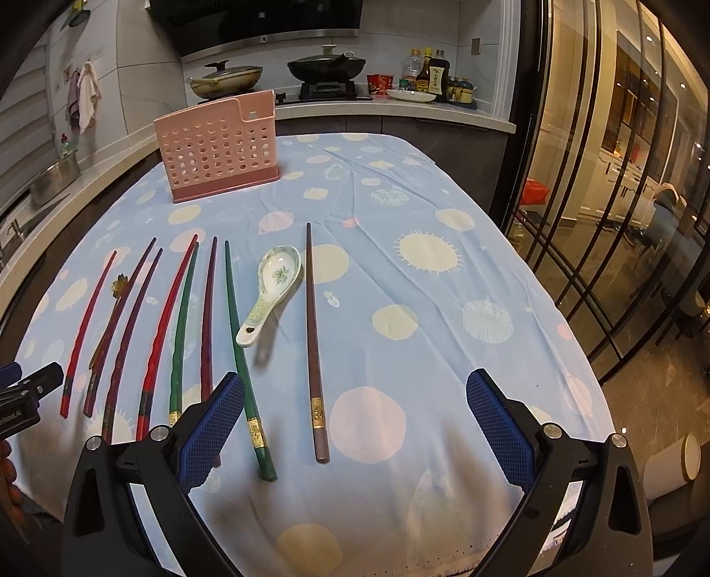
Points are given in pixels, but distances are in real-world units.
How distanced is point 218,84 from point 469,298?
1.137 metres

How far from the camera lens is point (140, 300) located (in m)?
0.208

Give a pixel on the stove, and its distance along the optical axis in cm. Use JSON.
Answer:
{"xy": [328, 86], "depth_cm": 86.5}

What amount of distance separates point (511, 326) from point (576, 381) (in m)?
0.077

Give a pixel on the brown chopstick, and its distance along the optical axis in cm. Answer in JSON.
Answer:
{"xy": [313, 337], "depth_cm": 19.0}

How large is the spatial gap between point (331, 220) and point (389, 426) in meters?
0.228

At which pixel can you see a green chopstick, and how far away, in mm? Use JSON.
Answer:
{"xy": [239, 356], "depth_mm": 177}

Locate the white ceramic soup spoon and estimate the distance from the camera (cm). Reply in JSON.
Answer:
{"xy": [271, 290], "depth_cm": 21.9}

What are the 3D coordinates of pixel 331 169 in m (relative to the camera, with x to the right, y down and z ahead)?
(-0.041, -0.211, 0.414)

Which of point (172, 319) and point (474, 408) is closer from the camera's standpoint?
point (474, 408)

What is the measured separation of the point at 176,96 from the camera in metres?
0.861

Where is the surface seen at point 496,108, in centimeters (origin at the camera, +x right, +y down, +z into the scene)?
(56.8, -77.1, 81.4)

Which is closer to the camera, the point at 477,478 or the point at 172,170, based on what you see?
the point at 477,478

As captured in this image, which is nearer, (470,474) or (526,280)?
(470,474)

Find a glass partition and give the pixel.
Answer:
[613, 177]

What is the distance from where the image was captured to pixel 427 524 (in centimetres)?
10.7

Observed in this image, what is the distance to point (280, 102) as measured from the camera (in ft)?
2.547

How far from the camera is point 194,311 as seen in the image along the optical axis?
0.671ft

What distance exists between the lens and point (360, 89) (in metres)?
1.059

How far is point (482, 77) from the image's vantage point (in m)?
0.832

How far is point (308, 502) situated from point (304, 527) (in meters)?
0.016

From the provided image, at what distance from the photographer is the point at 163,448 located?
58 mm
